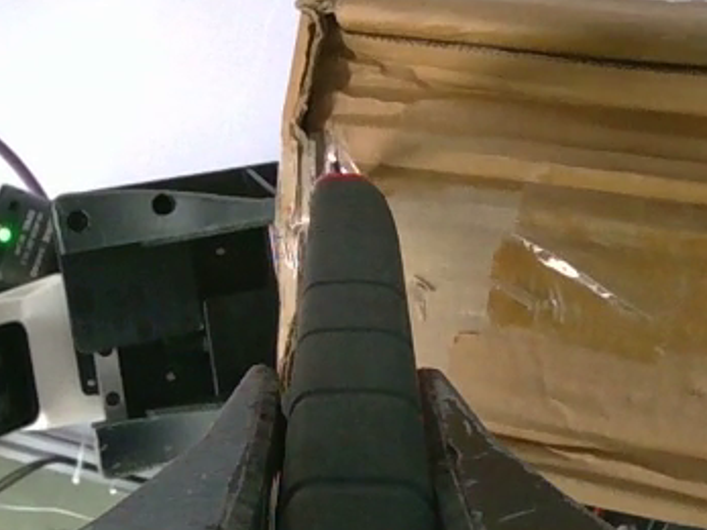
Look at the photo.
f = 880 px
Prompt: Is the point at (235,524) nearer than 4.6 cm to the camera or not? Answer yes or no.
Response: No

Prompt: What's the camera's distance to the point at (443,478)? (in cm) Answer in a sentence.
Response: The point at (443,478) has a depth from the camera of 9.7 cm.

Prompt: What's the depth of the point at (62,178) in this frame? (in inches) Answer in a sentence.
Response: The estimated depth of the point at (62,178) from the camera is 33.7 in.

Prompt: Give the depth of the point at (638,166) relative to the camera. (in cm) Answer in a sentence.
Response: The depth of the point at (638,166) is 21.6 cm.

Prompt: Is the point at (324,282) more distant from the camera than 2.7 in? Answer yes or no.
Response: Yes

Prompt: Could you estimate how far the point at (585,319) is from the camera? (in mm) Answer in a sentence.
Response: The distance between the lens and the point at (585,319) is 224 mm.

